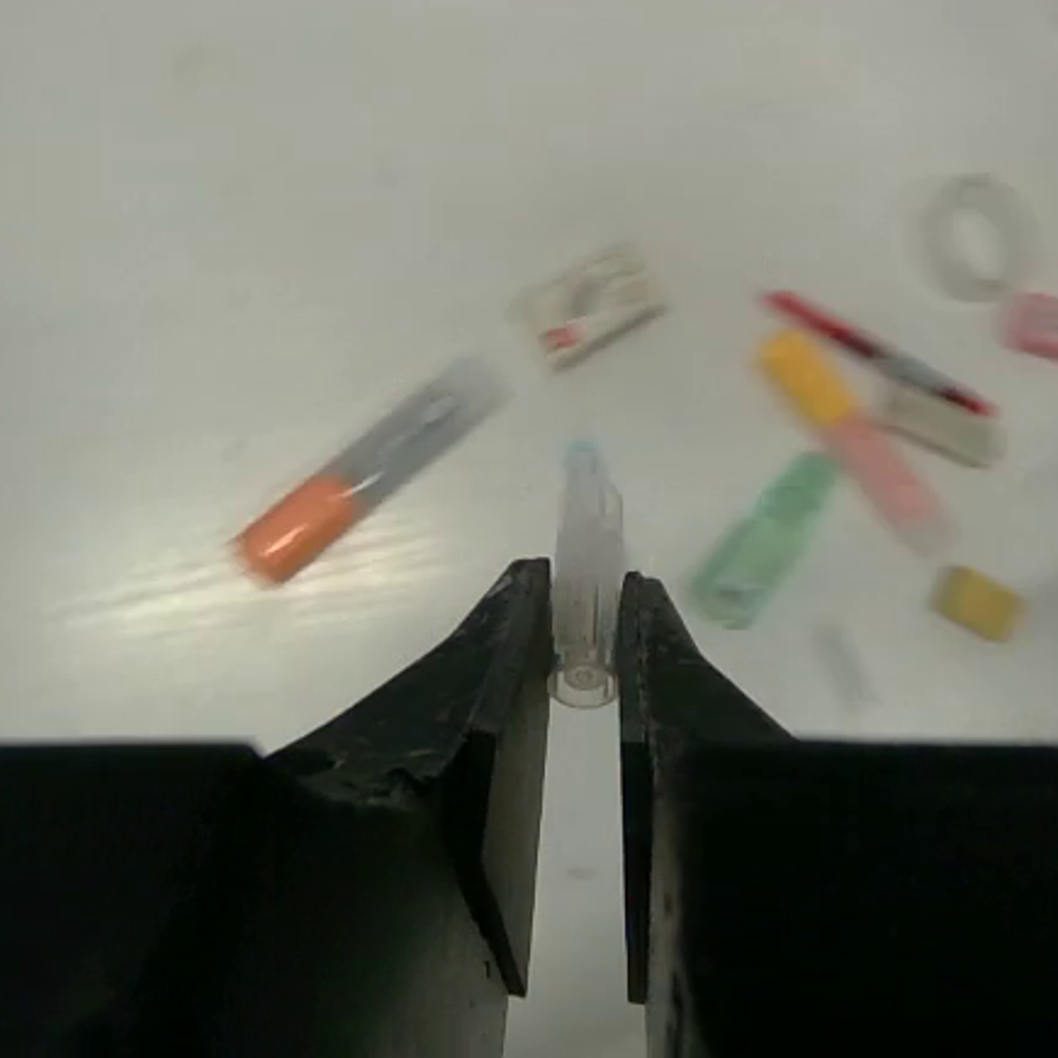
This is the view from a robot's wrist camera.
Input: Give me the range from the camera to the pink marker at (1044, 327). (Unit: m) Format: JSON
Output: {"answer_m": 0.458}
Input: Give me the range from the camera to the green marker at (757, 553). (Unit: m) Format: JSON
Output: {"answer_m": 0.417}
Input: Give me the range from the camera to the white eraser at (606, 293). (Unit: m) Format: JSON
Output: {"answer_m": 0.418}
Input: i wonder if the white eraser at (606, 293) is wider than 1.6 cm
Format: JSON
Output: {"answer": true}
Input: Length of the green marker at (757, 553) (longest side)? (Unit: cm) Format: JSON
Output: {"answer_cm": 9.0}
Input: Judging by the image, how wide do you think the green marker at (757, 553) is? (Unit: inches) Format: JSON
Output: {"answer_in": 1.1}
